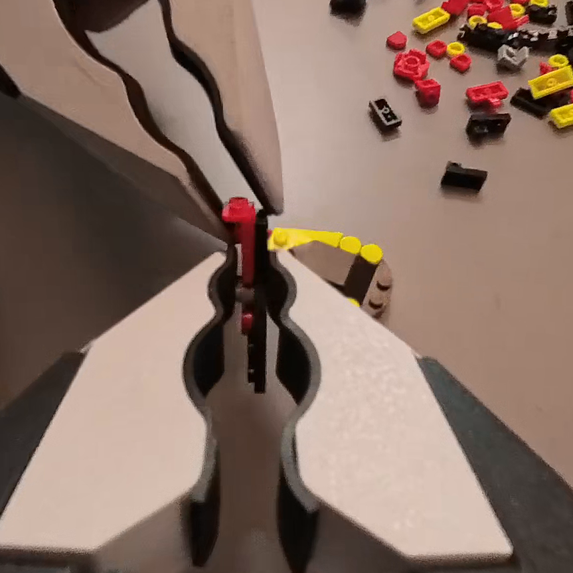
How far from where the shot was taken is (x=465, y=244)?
0.692 feet

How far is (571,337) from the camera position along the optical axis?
7.63 inches

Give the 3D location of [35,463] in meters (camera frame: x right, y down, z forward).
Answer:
(-0.035, 0.025, 0.071)

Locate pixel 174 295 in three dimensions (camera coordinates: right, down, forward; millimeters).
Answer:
(-24, 2, 108)

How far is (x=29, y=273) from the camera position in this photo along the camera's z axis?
0.199m

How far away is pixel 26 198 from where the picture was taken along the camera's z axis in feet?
0.707

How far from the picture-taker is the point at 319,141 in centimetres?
23.3

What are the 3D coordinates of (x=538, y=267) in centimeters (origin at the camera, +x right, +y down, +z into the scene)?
(9.3, -0.7, 20.6)

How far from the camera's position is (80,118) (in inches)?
5.03

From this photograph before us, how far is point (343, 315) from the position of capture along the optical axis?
4.18 inches

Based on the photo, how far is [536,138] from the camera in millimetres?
236

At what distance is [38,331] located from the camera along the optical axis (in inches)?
7.41
